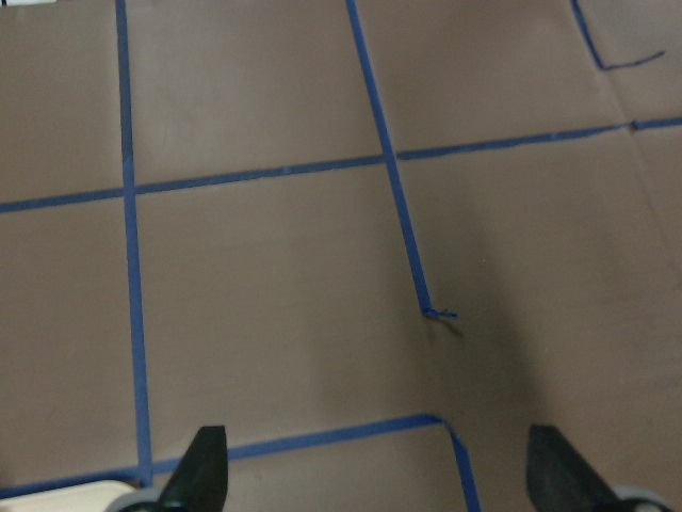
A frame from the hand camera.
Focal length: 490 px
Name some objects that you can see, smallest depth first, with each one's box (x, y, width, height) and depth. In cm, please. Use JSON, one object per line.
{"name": "blue tape", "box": [0, 467, 139, 32], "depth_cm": 37.1}
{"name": "blue tape", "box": [153, 415, 328, 97], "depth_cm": 38.3}
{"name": "blue tape", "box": [116, 0, 36, 486], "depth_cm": 41.5}
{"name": "blue tape", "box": [0, 189, 123, 24], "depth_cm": 43.5}
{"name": "blue tape", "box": [397, 124, 232, 37], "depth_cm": 48.8}
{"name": "blue tape", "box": [571, 0, 94, 71], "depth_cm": 53.2}

